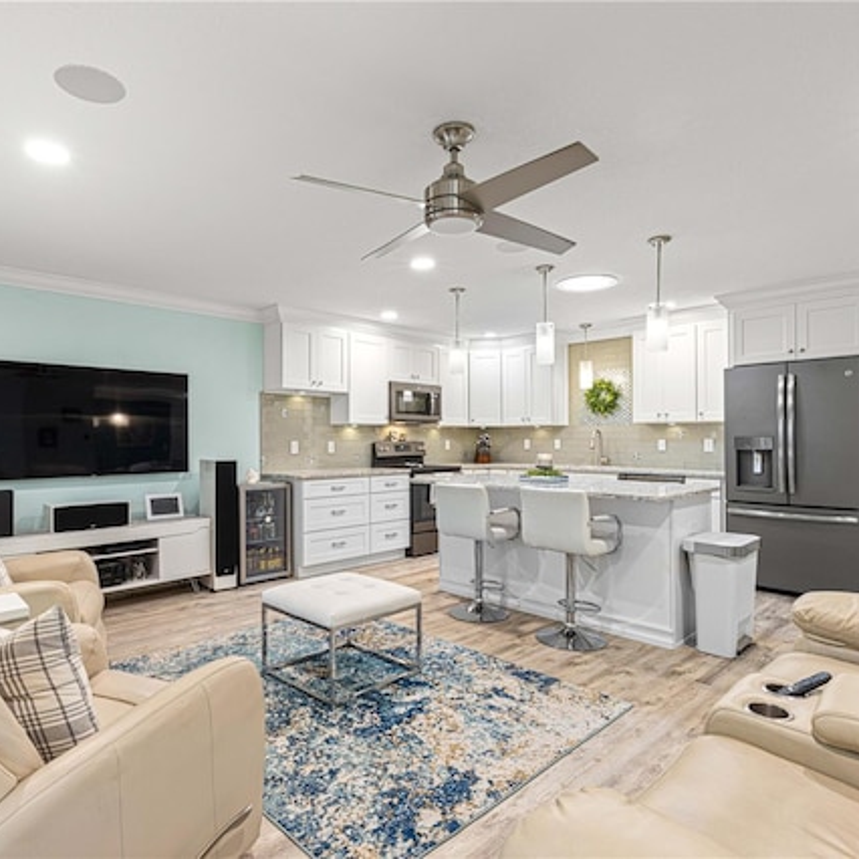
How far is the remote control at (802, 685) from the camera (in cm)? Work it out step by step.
Opposite edges: (781, 696), (831, 673)
Real span across the view ≈ 14.8 cm
Span in pixels = √((831 − 781)² + (696 − 673)²) = 55 px
Focal length ≈ 610 px
Depth = focal length × real span ÷ span in pixels = 610 × 14.8 ÷ 55 = 164.1 cm
